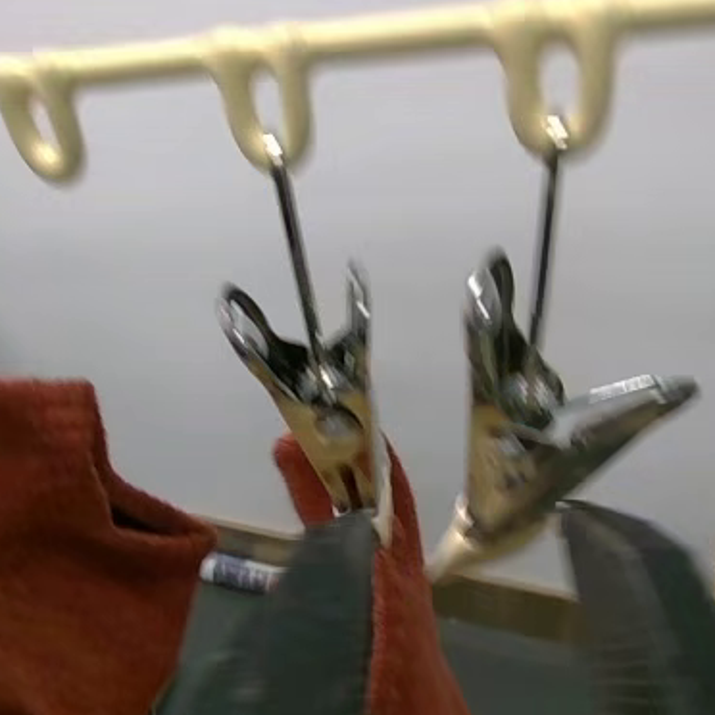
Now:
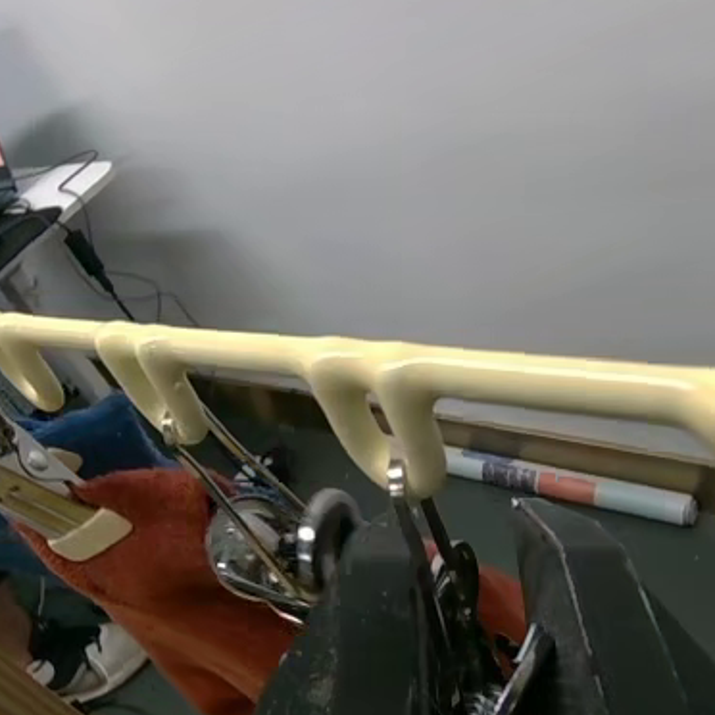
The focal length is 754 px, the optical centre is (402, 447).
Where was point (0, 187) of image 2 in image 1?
out of view
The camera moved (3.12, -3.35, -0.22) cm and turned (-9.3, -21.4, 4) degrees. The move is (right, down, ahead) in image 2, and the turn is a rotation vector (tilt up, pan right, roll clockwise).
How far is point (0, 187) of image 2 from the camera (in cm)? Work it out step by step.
Same point in image 1: out of view, so can't triangulate
Depth: about 105.2 cm
